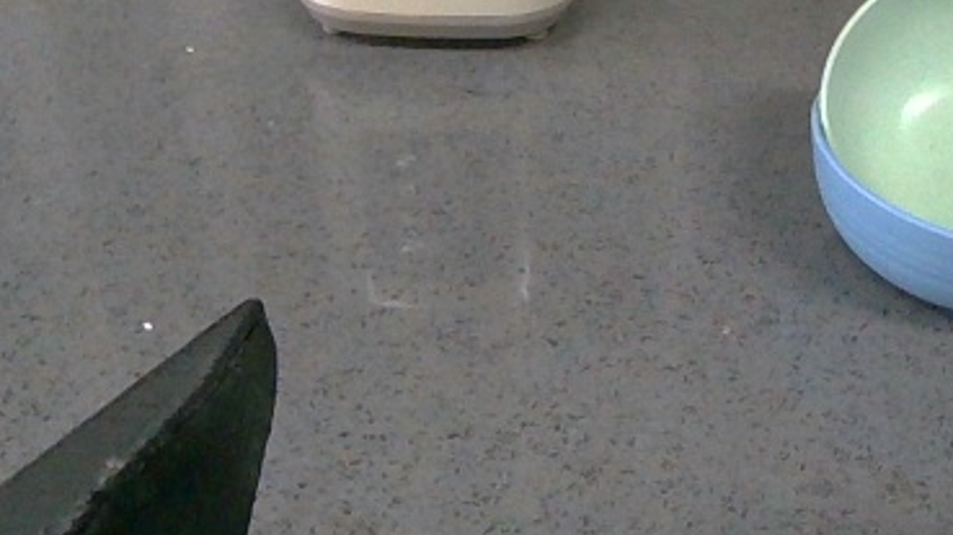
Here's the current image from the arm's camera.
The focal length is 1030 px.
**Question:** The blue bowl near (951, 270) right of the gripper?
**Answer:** yes

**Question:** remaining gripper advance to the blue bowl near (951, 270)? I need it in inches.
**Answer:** 7.9

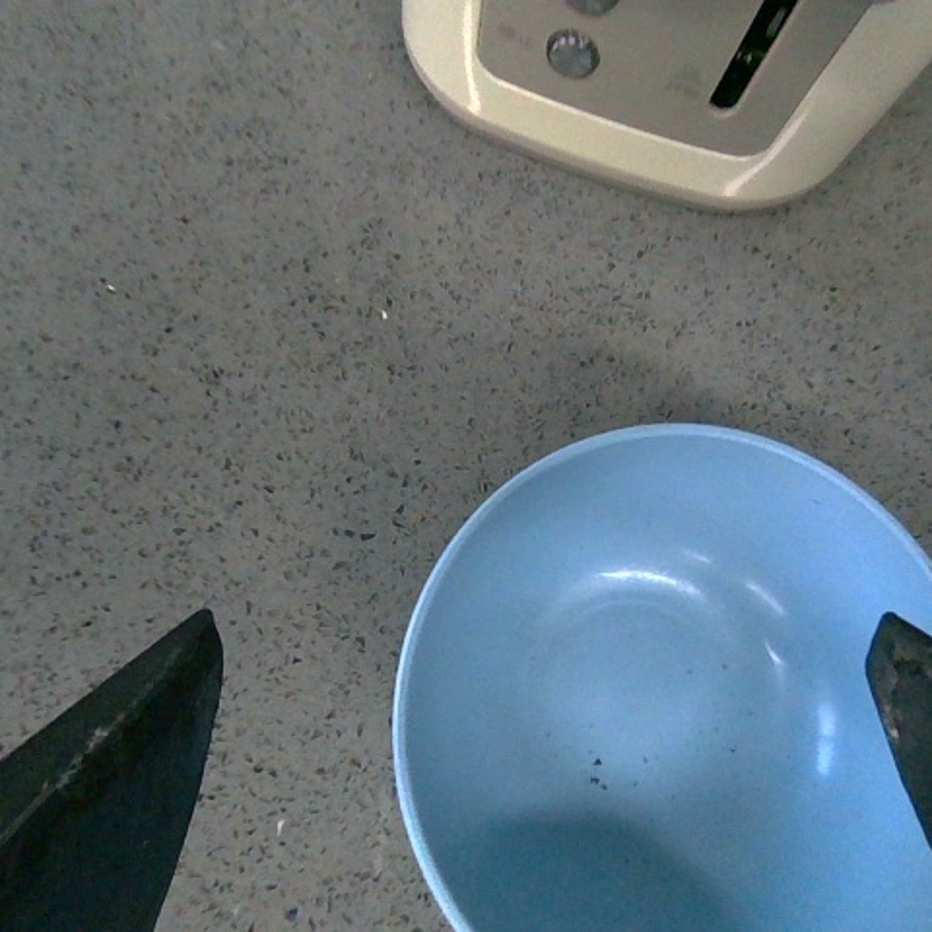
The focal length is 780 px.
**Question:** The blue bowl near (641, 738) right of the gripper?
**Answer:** yes

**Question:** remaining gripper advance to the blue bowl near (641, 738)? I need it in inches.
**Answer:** 2.9

